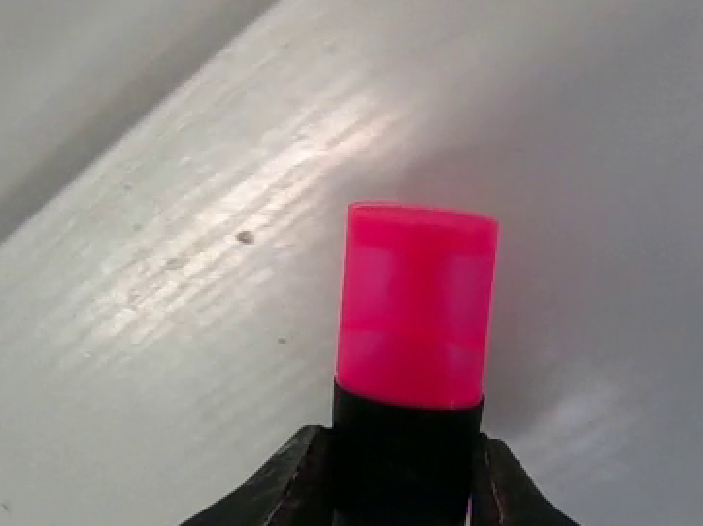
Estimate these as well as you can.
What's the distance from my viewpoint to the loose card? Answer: I can't spot any loose card.
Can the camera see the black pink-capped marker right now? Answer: yes
